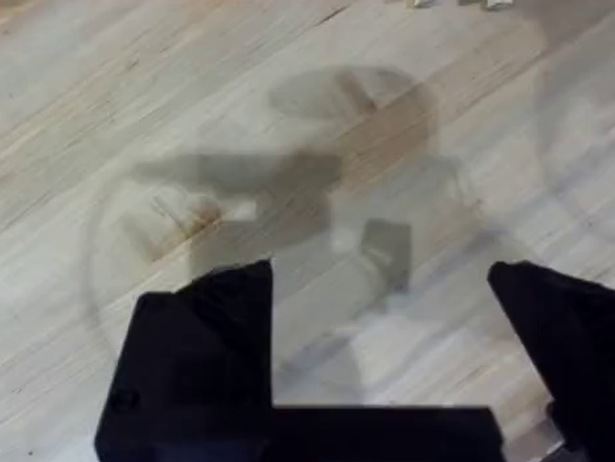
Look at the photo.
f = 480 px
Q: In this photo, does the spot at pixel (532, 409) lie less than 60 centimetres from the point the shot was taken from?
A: yes
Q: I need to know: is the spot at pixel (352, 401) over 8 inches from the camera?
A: yes
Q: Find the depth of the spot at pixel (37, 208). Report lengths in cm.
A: From the lens, the spot at pixel (37, 208) is about 38.8 centimetres away.
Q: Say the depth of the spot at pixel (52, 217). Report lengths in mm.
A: Seen from the camera, the spot at pixel (52, 217) lies at a depth of 390 millimetres.
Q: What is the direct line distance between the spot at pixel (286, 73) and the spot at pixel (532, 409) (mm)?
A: The direct distance between the spot at pixel (286, 73) and the spot at pixel (532, 409) works out to 384 millimetres.
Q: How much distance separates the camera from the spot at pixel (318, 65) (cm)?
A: The camera sees the spot at pixel (318, 65) at a depth of 42.4 centimetres.
